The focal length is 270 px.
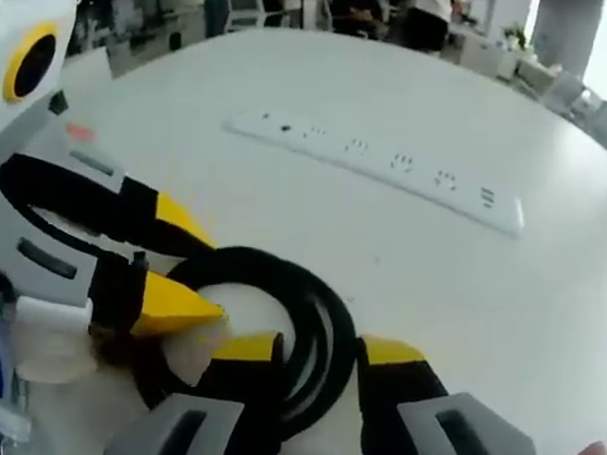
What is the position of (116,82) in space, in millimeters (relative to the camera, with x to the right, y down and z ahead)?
(-415, -311, 414)

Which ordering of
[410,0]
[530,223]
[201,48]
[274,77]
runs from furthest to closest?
[410,0], [201,48], [274,77], [530,223]

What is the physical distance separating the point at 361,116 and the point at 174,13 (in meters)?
5.007

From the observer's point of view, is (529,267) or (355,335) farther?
(529,267)

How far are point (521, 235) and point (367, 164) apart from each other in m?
0.149

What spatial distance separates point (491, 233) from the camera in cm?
16.9

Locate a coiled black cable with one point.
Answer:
(330,300)

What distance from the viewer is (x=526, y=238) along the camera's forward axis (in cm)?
16.6

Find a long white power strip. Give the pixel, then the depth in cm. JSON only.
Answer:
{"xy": [380, 161], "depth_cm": 21.9}

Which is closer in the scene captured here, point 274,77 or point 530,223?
point 530,223

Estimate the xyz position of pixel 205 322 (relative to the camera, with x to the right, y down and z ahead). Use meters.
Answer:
(-0.050, 0.048, 0.124)

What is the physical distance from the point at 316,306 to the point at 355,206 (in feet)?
0.273

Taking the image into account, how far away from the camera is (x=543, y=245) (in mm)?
161

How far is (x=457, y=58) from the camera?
6.349 feet

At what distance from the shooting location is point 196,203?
0.602 feet

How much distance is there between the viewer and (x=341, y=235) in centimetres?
16.8

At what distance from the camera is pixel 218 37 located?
62.4 centimetres

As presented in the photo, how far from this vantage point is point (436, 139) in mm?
252

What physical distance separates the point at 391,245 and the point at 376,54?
51.9cm
